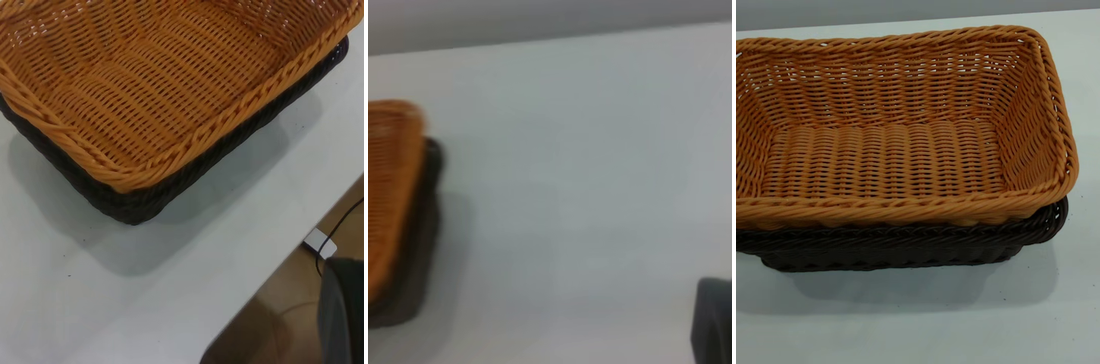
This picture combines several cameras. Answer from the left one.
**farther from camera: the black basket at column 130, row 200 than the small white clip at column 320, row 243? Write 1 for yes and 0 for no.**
0

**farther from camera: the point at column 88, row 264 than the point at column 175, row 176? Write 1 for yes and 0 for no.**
1

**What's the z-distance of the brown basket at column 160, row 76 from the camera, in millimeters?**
Approximately 475 mm.

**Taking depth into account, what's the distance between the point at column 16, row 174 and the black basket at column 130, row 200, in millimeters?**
Approximately 183 mm.

